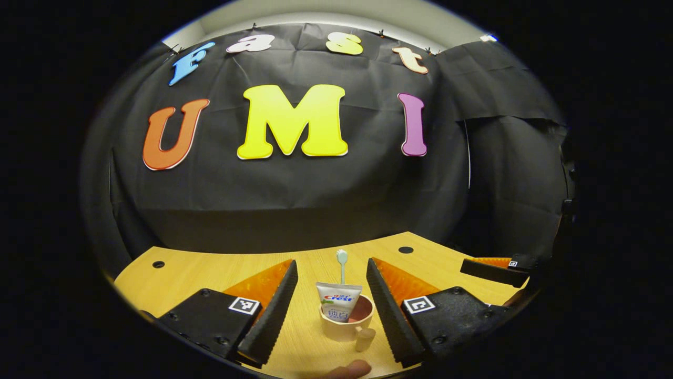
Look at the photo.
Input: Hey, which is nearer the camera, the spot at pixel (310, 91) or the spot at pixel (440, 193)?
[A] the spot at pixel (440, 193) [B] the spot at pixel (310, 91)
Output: B
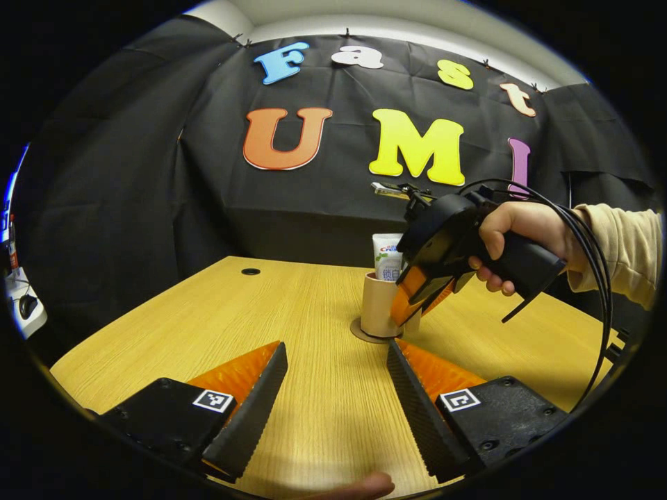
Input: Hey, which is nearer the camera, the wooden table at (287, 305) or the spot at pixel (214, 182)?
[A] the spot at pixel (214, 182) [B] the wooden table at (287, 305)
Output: B
